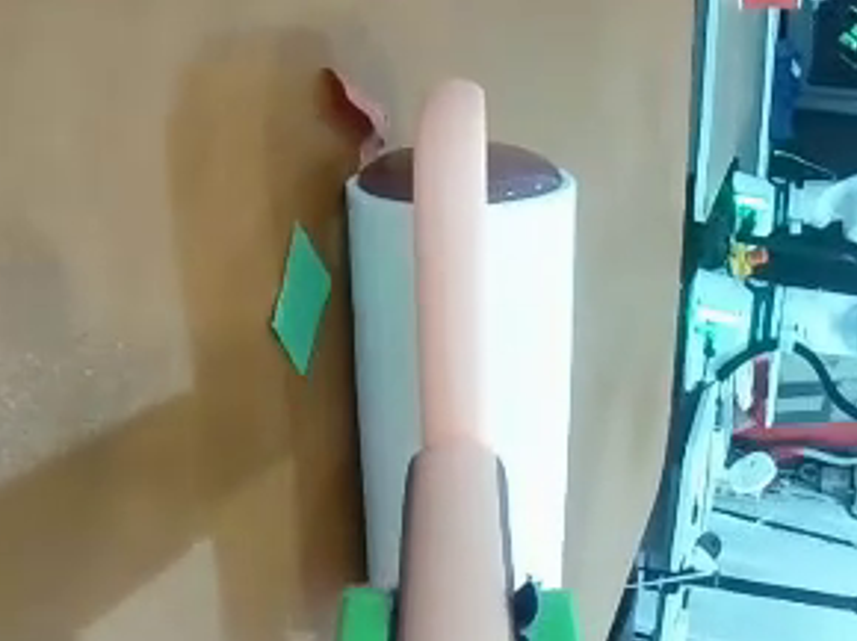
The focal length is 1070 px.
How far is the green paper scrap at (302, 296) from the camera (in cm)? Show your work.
Physical size ≈ 2.3 cm
Edge pixels: (287, 362), (315, 244)
Size in the image = sqrt((315 - 287)^2 + (362 - 244)^2) = 121 px
Distance = focal length * physical size / size in the image = 1070 * 2.3 / 121 = 20.3 cm
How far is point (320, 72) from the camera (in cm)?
19.0
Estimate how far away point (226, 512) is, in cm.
17.6
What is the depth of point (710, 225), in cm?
194.3
